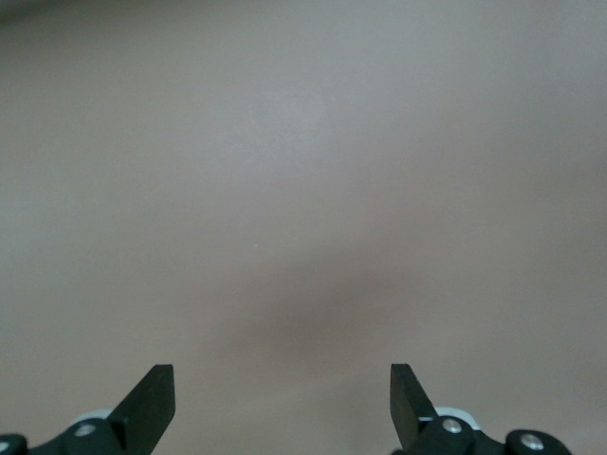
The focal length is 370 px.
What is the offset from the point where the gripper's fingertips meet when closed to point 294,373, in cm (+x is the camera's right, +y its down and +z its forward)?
(-1.0, 17.7, 45.2)

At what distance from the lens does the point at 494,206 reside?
0.577 m

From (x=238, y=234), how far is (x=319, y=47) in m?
0.303

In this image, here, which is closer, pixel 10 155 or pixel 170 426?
pixel 10 155

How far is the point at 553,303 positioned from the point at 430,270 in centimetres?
21.9

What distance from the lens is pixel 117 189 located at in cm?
56.0

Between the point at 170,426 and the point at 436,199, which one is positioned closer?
the point at 436,199

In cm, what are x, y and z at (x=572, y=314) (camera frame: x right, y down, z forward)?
(44.4, 13.8, 60.9)

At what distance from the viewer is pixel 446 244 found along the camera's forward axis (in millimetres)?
585

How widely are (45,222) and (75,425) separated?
1.891ft

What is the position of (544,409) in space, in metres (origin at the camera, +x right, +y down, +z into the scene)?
(0.416, 0.310, 0.636)

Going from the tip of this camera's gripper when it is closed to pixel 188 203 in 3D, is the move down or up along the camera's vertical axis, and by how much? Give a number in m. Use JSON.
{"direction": "up", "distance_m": 0.106}

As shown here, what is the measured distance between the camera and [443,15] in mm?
529

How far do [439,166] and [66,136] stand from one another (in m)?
0.566

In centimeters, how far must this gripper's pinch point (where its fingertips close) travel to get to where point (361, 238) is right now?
43.3

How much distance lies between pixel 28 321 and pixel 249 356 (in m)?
0.362

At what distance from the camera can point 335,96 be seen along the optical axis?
1.787ft

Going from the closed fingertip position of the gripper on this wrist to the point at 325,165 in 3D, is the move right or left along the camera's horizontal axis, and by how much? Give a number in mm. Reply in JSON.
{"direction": "right", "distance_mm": 40}

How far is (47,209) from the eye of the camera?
0.563 meters

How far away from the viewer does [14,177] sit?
21.78 inches

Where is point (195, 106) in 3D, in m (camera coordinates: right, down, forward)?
(-0.164, -0.185, 0.543)

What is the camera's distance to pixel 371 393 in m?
0.624

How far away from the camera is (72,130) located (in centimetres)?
54.4

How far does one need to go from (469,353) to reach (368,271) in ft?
0.745
